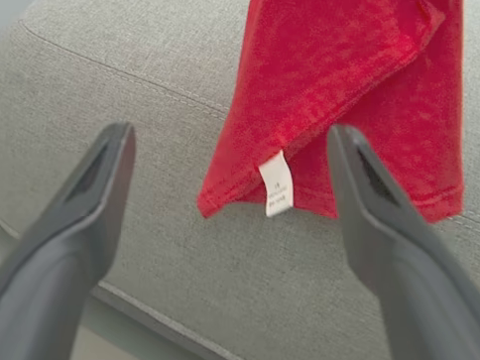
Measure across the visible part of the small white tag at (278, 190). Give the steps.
True size ≈ 3.3 cm
Endpoints: (273, 157), (281, 211)
Size in the image = √((281 − 273)² + (211 − 157)²) = 55 px
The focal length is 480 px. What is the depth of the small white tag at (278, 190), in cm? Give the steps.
Depth = focal length × true size / size in the image = 480 × 3.3 / 55 = 28.8 cm
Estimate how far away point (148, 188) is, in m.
0.388
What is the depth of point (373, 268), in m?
0.091
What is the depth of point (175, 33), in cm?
40.6
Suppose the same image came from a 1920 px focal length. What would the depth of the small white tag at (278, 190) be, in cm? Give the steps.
Depth = focal length × true size / size in the image = 1920 × 3.3 / 55 = 115.2 cm
